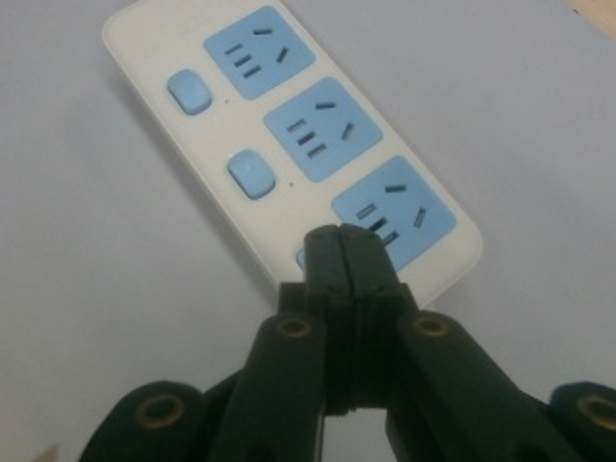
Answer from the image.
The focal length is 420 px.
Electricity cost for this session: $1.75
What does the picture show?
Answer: A black gripper is in front of a white power strip with blue sockets and switches, lying on a plain grey surface.
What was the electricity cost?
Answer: The electricity cost was $1.75.
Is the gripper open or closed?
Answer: Closed, fingertips together
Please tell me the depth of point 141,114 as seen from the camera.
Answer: 18.9 centimeters
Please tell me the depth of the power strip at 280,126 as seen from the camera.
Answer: 15.8 centimeters
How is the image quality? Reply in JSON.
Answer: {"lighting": "dim", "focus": "slightly soft", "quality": "low"}
